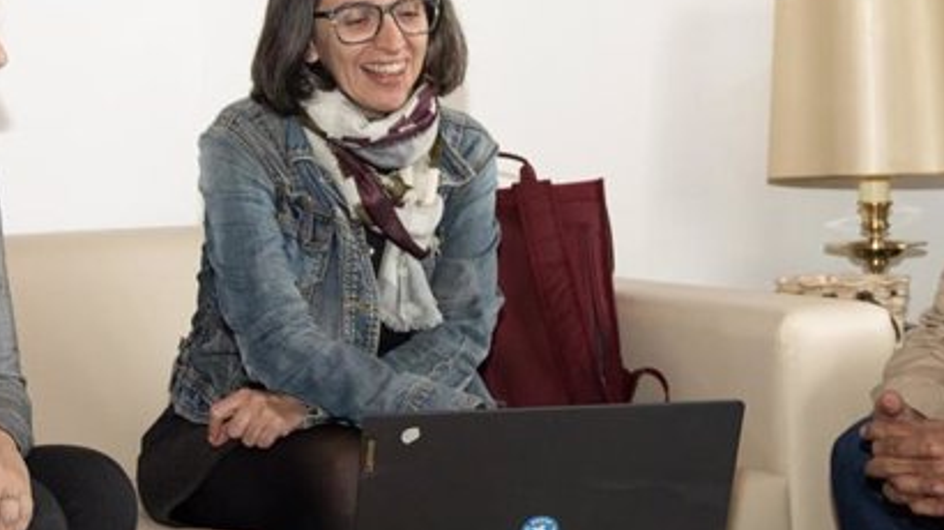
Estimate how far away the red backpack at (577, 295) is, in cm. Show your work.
Endpoints: (515, 154), (515, 407)
True span: about 37.5 cm
Span in the image = 407 - 154 = 253 px
Focal length: about 2070 px
Distance from the camera = focal length * true span / span in the image = 2070 * 37.5 / 253 = 306.8 cm
